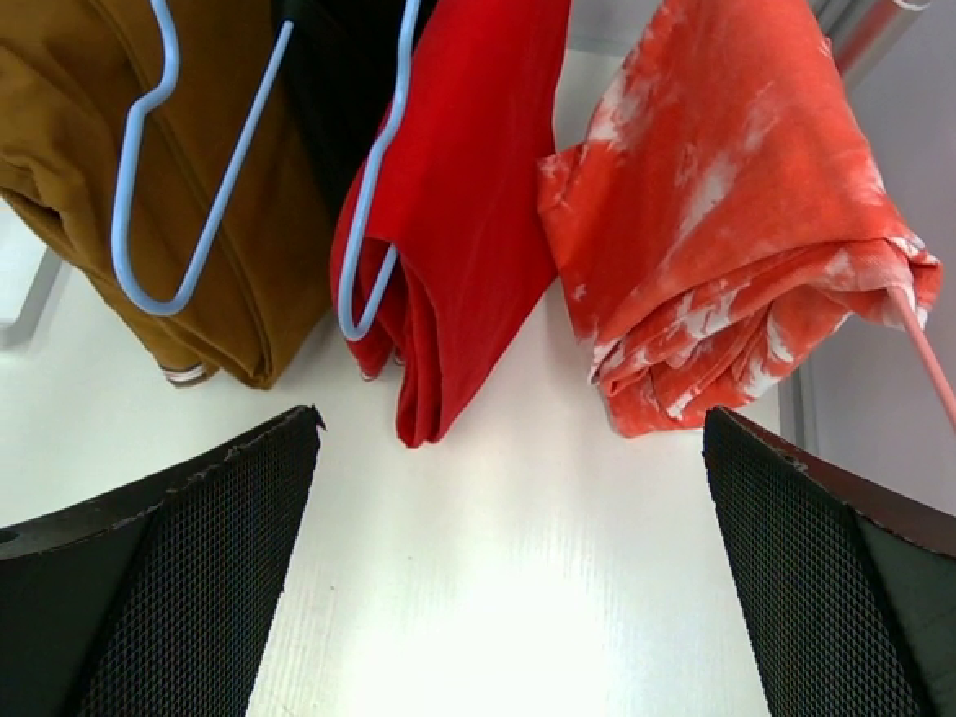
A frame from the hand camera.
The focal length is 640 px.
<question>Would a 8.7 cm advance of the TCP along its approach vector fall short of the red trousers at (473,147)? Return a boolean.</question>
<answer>True</answer>
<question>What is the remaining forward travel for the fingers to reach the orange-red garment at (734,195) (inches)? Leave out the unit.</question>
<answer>5.6</answer>
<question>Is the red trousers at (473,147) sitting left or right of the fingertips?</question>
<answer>left</answer>
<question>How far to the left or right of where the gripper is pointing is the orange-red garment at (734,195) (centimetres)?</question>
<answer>9.7 right</answer>
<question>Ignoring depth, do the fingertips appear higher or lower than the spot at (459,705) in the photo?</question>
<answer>Higher</answer>
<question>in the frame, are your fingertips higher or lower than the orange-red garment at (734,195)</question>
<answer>Lower</answer>
